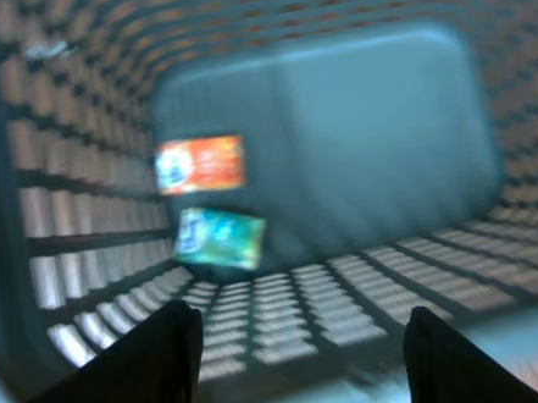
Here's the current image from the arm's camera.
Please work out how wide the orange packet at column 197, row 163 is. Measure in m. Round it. 0.05 metres
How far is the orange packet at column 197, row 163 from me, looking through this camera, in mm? 381 millimetres
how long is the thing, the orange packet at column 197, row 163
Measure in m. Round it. 0.08 metres
